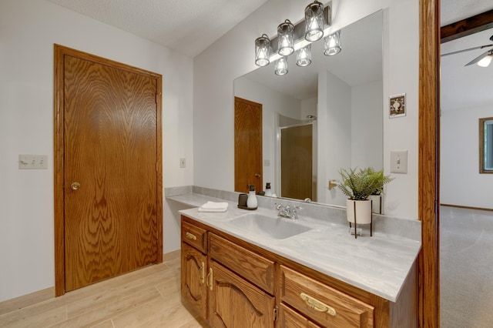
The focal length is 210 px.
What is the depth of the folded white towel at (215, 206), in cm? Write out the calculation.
Endpoints: (199, 207), (228, 207)
Real size ≈ 22.7 cm
Size in pixels = 228 − 199 = 29 px
Distance = focal length × real size ÷ size in pixels = 210 × 22.7 ÷ 29 = 164.4 cm
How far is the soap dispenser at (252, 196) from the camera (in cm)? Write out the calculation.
Endpoints: (252, 184), (252, 209)
Real size ≈ 20.8 cm
Size in pixels = 209 − 184 = 25 px
Distance = focal length × real size ÷ size in pixels = 210 × 20.8 ÷ 25 = 174.7 cm
